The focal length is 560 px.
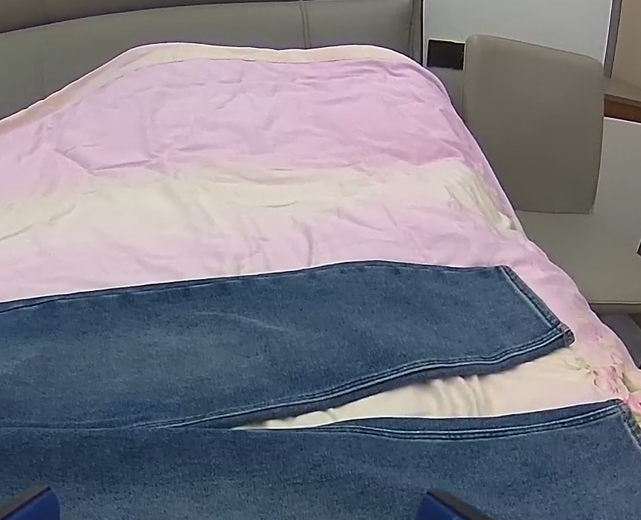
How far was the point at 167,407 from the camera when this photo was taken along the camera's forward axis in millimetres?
493

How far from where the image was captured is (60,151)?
0.983 meters

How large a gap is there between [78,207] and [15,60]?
0.699 m

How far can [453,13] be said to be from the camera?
1498 mm

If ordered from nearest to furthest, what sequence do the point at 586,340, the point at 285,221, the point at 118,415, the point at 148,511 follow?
the point at 148,511
the point at 118,415
the point at 586,340
the point at 285,221

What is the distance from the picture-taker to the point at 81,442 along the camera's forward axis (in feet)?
1.387

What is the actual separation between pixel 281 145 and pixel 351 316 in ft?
1.468

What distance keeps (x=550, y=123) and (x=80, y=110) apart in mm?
1009

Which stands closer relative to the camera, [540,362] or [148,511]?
[148,511]

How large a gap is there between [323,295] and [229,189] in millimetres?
296

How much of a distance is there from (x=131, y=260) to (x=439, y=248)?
1.327ft

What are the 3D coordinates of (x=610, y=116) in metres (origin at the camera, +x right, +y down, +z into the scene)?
(0.780, -0.415, 1.322)

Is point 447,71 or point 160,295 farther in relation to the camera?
point 447,71

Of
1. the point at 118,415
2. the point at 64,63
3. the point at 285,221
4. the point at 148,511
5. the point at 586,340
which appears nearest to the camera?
the point at 148,511

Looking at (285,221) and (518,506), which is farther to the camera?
(285,221)

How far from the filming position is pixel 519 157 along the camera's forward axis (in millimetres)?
1181

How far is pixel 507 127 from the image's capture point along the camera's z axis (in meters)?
1.156

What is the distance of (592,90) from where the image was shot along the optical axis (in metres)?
1.165

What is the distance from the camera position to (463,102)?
116.7 cm

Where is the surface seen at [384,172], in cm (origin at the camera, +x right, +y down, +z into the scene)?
(10.5, -14.4, 89.9)

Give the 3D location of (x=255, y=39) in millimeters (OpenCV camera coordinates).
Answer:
(-144, -545, 1285)

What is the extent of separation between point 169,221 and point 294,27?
2.529 feet

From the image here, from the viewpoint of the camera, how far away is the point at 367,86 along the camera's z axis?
1064 millimetres
